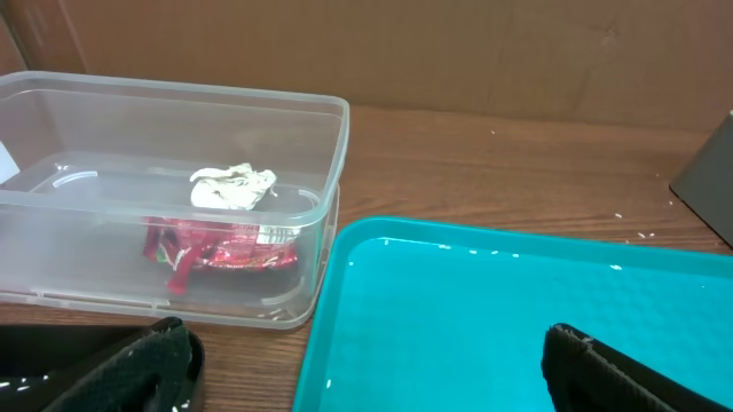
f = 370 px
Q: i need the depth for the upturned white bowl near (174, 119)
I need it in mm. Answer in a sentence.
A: I don't see the upturned white bowl anywhere in the frame.
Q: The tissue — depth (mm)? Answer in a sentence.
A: The tissue sits 329 mm from the camera.
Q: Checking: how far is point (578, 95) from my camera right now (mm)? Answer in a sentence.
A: Relative to the camera, point (578, 95) sits at a depth of 592 mm.
